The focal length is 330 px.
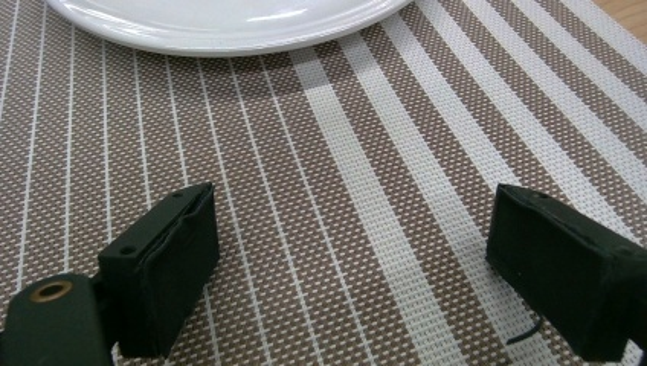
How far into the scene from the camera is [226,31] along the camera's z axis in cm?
14.4

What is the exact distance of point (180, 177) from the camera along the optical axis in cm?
11.3

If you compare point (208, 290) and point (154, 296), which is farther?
point (208, 290)

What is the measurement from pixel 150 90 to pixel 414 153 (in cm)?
10.6

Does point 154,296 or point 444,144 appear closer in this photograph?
point 154,296

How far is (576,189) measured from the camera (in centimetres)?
11.1

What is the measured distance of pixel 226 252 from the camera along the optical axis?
0.101m

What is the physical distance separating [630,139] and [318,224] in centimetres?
11.9

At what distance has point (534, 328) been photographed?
9.0cm

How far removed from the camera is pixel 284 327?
9.1 cm

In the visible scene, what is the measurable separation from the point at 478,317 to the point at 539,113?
0.084 meters

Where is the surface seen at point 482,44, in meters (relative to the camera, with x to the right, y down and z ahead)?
(0.071, -0.061, 0.145)

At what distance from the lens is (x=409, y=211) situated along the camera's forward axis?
0.107 meters

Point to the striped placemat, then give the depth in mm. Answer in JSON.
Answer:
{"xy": [321, 176], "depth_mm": 114}

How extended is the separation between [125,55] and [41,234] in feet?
0.266

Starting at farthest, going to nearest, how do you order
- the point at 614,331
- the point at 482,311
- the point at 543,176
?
the point at 543,176, the point at 482,311, the point at 614,331

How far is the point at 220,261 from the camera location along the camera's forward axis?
0.100 meters

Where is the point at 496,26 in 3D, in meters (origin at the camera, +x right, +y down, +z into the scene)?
(0.080, -0.072, 0.151)
